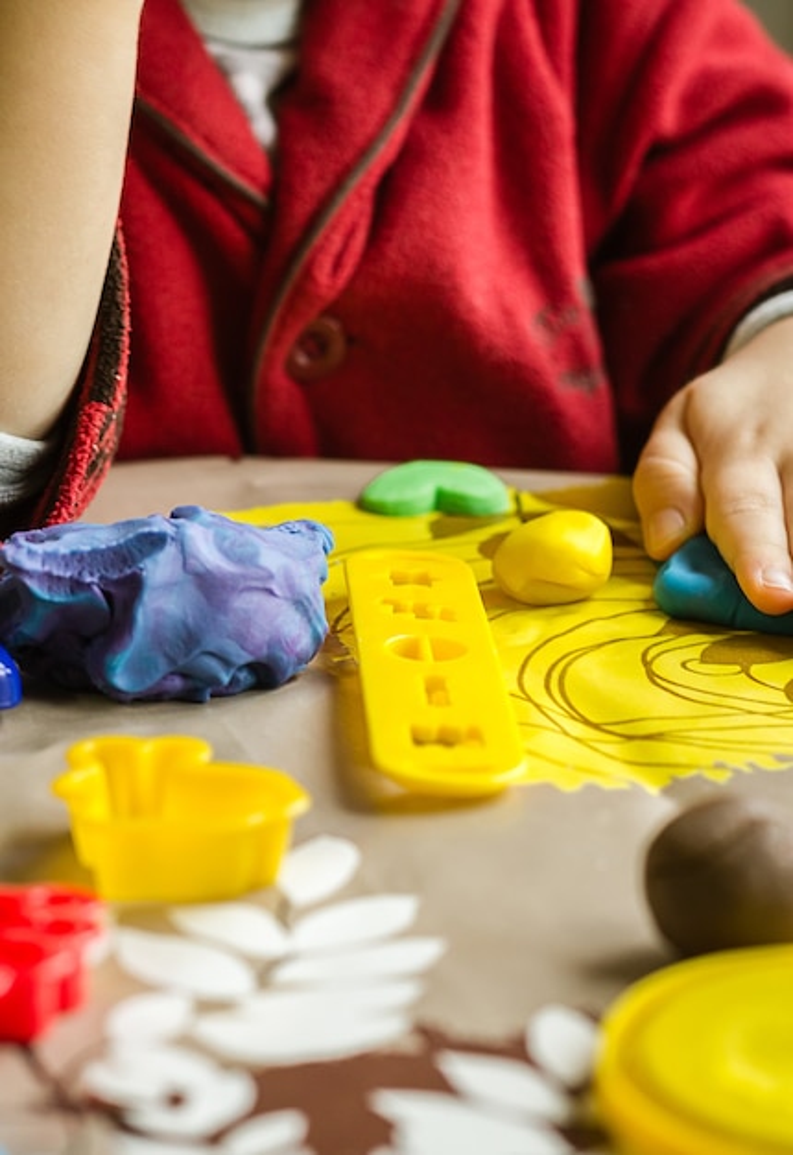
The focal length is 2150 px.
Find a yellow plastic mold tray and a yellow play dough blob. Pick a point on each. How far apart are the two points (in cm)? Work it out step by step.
Yellow plastic mold tray: at (176, 818), depth ≈ 45.8 cm
Yellow play dough blob: at (554, 558), depth ≈ 60.7 cm
Difference in the image plane ≈ 10.8 cm
Depth difference = 60.7 - 45.8 = 14.9 cm
Distance = sqrt(difference in the image plane^2 + depth difference^2) = sqrt(10.8^2 + 14.9^2) = 18.4 cm
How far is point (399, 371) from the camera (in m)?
0.871
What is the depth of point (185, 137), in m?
0.817
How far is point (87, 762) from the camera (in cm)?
48.6
